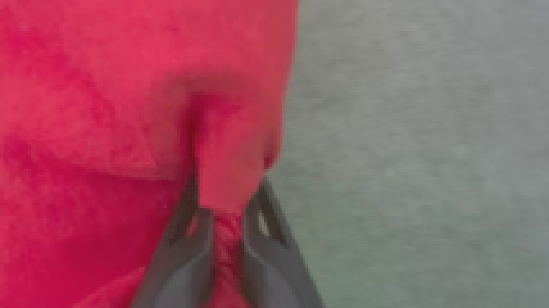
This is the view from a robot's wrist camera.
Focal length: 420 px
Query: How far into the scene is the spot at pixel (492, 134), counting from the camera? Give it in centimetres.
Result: approx. 15.4 cm
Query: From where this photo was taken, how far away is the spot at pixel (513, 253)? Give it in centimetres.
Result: approx. 14.7 cm
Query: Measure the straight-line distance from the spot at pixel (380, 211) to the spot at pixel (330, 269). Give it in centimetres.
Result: approx. 2.6 cm
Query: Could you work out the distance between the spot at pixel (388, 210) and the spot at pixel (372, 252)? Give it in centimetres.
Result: approx. 1.5 cm
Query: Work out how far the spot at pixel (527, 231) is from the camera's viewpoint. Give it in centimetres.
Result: approx. 14.8 cm
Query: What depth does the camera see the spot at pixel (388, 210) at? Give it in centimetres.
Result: approx. 14.9 cm
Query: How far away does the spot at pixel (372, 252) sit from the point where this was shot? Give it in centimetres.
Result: approx. 14.7 cm
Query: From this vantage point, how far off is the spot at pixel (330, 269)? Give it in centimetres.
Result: approx. 14.6 cm
